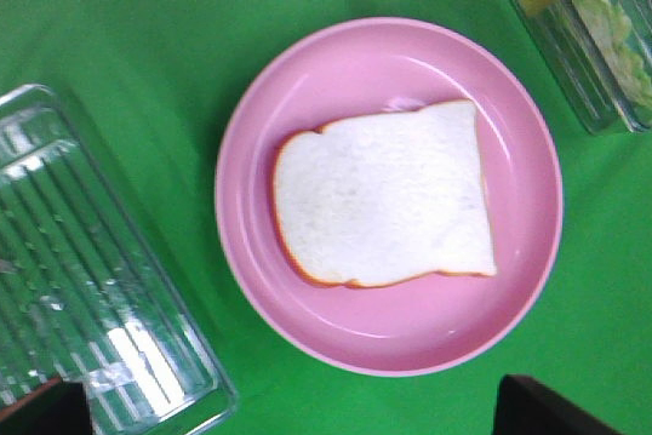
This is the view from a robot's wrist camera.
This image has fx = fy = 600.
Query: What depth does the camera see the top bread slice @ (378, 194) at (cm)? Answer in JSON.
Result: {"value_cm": 35.3}
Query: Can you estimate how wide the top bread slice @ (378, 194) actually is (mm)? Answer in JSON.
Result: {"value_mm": 127}
